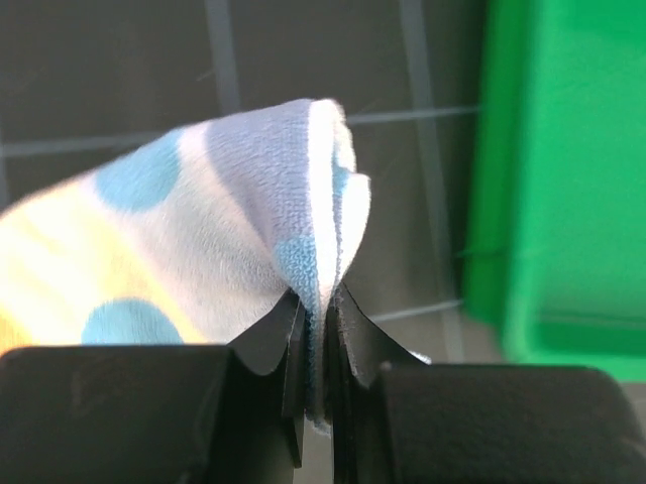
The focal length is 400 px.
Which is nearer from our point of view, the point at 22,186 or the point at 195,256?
the point at 195,256

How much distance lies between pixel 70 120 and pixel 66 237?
2.22 inches

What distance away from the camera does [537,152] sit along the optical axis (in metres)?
0.168

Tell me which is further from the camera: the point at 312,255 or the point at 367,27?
the point at 367,27

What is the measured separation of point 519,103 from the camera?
182 millimetres

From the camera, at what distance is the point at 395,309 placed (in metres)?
0.214

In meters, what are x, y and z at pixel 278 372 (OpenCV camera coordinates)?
(-0.007, 0.021, 0.063)

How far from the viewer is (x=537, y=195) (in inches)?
6.53

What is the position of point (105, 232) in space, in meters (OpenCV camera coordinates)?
(-0.092, -0.004, 0.165)

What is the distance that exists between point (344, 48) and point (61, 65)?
0.137 m

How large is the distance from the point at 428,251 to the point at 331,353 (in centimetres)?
13.0

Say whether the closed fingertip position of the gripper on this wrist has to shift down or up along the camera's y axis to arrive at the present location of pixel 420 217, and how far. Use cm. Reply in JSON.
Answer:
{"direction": "up", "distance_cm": 3.1}

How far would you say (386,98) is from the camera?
0.212 meters

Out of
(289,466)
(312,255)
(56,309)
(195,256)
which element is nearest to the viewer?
(289,466)

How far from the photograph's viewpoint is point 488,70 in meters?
0.220

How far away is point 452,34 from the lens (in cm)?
21.9

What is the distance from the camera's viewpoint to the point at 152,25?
7.45 inches

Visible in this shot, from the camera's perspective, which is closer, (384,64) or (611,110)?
(384,64)

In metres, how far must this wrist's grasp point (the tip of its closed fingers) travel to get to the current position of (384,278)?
0.072

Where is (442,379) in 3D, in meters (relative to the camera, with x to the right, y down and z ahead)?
(0.010, 0.011, 0.033)

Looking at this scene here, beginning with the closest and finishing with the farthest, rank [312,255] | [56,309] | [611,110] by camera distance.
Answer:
[312,255], [56,309], [611,110]

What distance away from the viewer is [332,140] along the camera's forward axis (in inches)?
5.12

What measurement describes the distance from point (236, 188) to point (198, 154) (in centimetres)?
2.2

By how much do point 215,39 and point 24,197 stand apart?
0.382 feet

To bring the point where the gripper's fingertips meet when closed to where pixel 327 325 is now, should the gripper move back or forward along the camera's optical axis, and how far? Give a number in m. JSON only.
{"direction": "back", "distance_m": 0.040}

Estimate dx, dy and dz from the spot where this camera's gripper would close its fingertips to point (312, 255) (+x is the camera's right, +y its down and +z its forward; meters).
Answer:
(-0.001, -0.014, -0.032)

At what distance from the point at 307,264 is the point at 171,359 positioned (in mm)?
84
